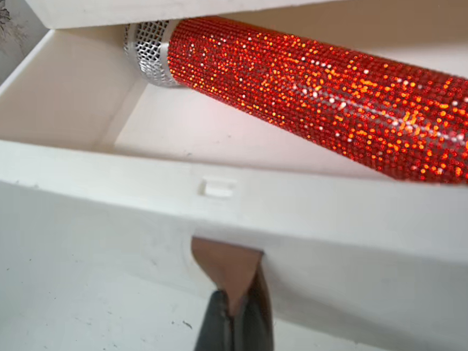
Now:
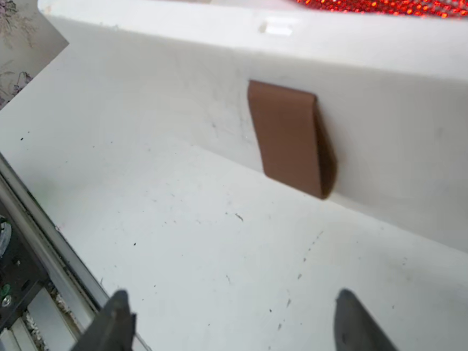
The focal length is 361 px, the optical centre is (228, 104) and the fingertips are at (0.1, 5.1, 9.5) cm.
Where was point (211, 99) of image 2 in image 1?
[149, 244]
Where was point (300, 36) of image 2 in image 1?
[242, 200]
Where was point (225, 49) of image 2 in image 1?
[165, 214]
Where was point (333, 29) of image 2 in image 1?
[274, 191]
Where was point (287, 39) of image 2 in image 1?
[229, 204]
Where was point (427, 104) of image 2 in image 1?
[375, 264]
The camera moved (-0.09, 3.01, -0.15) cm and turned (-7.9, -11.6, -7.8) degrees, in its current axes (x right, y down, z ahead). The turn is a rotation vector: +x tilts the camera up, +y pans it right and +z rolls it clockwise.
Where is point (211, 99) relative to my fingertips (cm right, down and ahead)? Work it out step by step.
Match in image 1: (149, 244)
Lens distortion: small, but non-square pixels can throw off triangulation
Depth by eye ≈ 12.8 cm
Right of the camera = (x − centre x) × depth / focal length = (211 − 228) × 12.8 / 361 = -0.6 cm
Down from the camera = (y − centre y) × depth / focal length = (99 − 104) × 12.8 / 361 = -0.2 cm
Offset = (right, down, depth) − fingertips = (-0.6, -0.2, 12.8) − (0.1, 5.1, 9.5) = (-0.7, -5.3, 3.3) cm
If I closed now, would that point be between the fingertips? no
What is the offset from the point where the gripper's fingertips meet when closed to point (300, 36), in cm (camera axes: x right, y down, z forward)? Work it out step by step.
Match in image 1: (242, 200)
Lens distortion: small, but non-square pixels can throw off triangulation
Depth by eye ≈ 9.0 cm
Right of the camera = (x − centre x) × depth / focal length = (300 − 228) × 9.0 / 361 = 1.8 cm
Down from the camera = (y − centre y) × depth / focal length = (36 − 104) × 9.0 / 361 = -1.7 cm
Offset = (right, down, depth) − fingertips = (1.8, -1.7, 9.0) − (0.1, 5.1, 9.5) = (1.7, -6.8, -0.5) cm
If I closed now, would that point be between the fingertips? no
